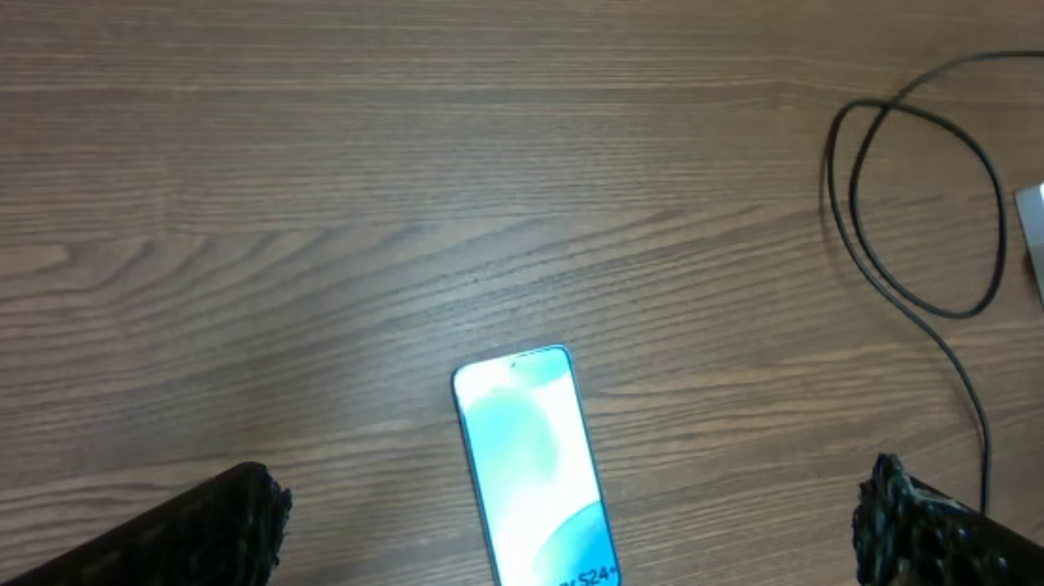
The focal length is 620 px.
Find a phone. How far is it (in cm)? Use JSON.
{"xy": [549, 537], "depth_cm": 37.2}
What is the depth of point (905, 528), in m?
0.09
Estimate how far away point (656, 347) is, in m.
0.42
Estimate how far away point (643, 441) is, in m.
0.41
